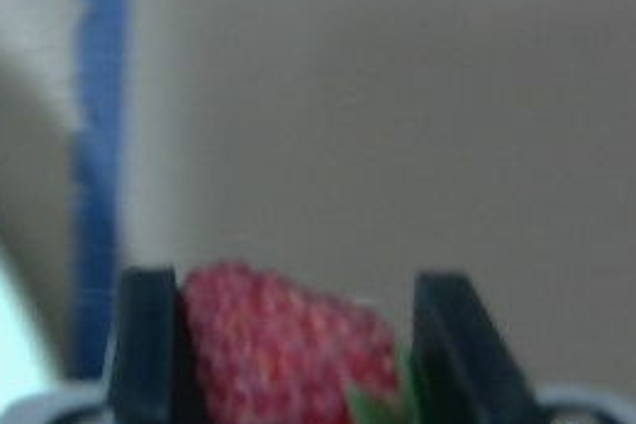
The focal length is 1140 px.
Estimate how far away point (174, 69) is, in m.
0.208
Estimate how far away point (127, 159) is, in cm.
21.5
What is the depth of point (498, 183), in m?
0.204
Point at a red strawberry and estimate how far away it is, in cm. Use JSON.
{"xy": [300, 371], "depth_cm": 12.6}
